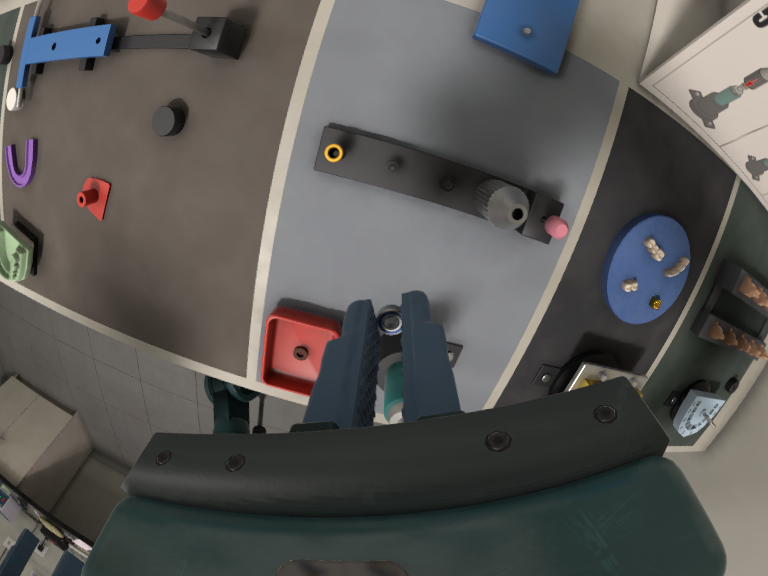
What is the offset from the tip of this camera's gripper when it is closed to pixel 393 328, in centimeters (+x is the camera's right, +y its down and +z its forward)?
(0.1, 0.6, 0.0)

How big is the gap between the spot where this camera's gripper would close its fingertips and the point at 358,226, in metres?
0.118

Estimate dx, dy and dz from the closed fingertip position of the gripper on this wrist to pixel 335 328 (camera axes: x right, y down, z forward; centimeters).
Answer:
(-4.1, 2.0, 11.8)

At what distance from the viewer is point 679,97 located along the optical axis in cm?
17.9

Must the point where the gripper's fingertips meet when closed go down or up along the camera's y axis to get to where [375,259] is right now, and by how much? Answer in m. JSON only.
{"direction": "up", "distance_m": 0.033}

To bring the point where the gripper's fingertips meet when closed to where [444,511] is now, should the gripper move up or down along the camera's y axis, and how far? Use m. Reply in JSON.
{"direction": "down", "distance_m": 0.022}

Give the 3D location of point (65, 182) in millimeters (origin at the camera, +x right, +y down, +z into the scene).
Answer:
(-314, -104, 234)

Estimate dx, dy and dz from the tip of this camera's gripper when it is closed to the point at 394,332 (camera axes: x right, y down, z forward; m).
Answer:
(0.002, 0.007, 0.000)

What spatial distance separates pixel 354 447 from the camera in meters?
0.060

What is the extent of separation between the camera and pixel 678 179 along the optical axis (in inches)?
8.80

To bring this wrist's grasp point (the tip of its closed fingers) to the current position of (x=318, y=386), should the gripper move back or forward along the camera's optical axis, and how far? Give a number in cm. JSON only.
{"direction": "back", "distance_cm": 5.3}

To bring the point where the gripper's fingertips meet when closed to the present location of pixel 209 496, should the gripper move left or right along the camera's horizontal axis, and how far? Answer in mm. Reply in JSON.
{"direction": "left", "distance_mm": 36}

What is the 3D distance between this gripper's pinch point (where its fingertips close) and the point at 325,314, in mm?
141

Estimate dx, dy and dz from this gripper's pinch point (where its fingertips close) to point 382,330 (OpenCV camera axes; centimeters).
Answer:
(-0.4, 0.7, 0.0)

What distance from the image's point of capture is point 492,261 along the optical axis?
261 millimetres

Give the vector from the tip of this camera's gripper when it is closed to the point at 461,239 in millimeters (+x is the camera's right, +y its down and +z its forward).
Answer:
(55, -48, 103)

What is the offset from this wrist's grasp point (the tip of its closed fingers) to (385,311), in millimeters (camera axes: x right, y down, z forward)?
(-2, -2, -4)

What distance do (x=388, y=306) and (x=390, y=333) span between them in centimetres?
1.2
